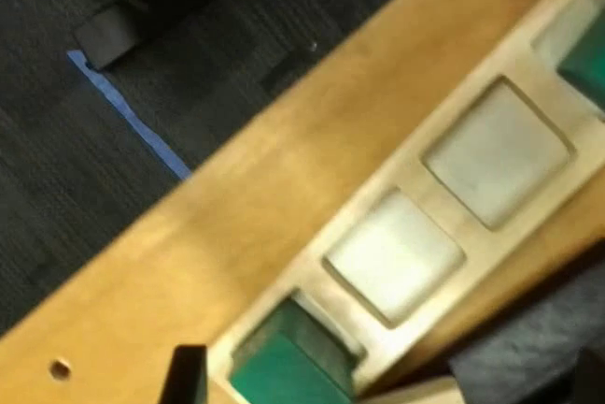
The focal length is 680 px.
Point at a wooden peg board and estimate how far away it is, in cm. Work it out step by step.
Position in the image: (516, 71)
Endpoints: (415, 129), (521, 242)
Size in pixels = √((521 − 415)² + (242 − 129)²) = 155 px
Actual size ≈ 5.5 cm
Depth = focal length × actual size / size in pixels = 680 × 5.5 / 155 = 24.1 cm
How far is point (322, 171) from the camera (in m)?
0.259
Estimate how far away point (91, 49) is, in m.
1.073
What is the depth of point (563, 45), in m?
0.232
